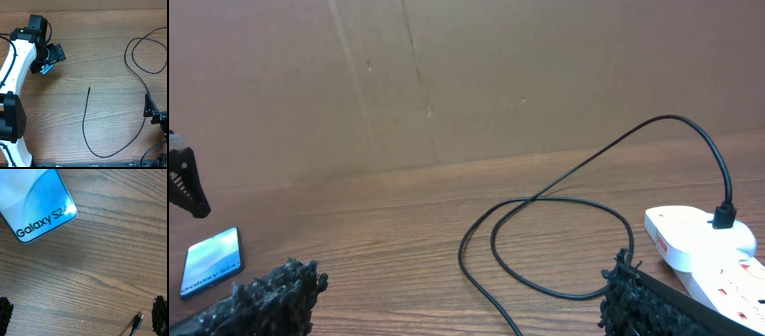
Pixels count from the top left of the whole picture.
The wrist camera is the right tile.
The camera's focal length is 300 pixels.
### How much left-right adjustment before the fingers are lined up with the strip at (701, 244)?
A. 21 cm left
B. 21 cm right
B. 21 cm right

### How far is the strip at (701, 244) beyond where the jaws currently end, along the gripper axis?
A. 7 cm
B. 14 cm
C. 27 cm
B. 14 cm

